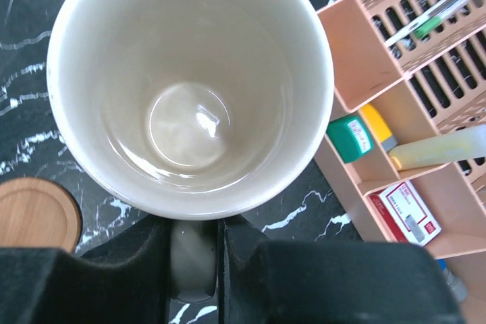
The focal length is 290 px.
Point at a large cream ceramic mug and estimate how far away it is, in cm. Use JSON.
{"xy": [187, 101], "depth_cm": 14.5}
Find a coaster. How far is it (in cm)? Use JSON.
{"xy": [25, 214], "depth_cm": 26.3}
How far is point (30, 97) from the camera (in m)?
0.277
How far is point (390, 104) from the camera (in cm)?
26.3
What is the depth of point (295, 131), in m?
0.108
